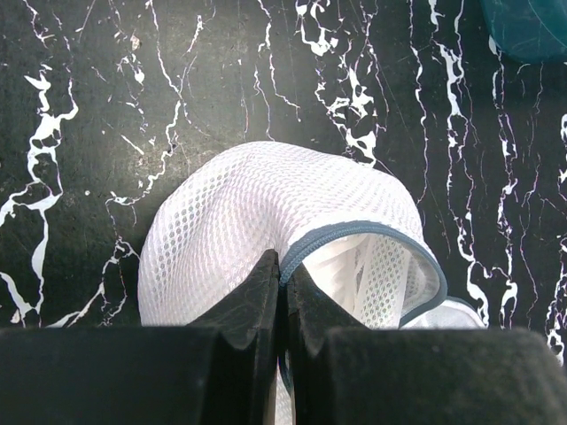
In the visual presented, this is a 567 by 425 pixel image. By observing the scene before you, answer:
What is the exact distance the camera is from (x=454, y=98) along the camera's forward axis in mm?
339

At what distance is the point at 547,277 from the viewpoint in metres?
0.382

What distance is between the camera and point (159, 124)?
0.253 m

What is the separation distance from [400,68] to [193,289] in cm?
25.1

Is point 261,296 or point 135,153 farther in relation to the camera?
point 135,153

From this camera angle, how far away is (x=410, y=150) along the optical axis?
1.057 ft

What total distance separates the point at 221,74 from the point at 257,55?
0.031 m

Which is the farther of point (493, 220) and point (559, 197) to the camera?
point (559, 197)

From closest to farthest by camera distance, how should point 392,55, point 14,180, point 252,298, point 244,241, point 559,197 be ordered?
1. point 252,298
2. point 244,241
3. point 14,180
4. point 392,55
5. point 559,197

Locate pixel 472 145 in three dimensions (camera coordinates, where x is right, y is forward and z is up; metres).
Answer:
(0.173, 0.347, 0.061)

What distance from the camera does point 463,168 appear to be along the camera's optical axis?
0.343 metres

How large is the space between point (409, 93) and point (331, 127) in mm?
82

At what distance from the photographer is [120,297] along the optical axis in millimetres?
244

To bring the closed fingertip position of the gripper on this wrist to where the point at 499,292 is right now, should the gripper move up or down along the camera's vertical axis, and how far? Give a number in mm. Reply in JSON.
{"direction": "down", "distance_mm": 57}

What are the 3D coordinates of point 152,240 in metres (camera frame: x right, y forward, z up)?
(-0.077, 0.227, -0.016)

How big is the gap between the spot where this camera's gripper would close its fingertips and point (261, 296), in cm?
5.1

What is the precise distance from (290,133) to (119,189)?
12.5 cm

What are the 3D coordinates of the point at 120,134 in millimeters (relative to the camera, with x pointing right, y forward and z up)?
(-103, 245, 50)

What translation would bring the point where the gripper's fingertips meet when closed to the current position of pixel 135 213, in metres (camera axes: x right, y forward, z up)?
(-0.095, 0.098, 0.018)

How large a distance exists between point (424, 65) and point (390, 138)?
2.94 inches

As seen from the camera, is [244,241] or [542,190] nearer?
[244,241]

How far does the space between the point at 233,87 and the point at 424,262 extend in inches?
6.86

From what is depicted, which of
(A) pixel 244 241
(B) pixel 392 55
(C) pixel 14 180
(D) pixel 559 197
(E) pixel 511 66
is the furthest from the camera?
(D) pixel 559 197

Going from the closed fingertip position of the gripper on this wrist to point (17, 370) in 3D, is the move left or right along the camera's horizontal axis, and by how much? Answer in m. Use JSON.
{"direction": "left", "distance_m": 0.021}

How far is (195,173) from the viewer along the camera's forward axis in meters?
0.239

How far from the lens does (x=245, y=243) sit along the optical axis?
165 millimetres

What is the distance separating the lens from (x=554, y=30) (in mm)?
276
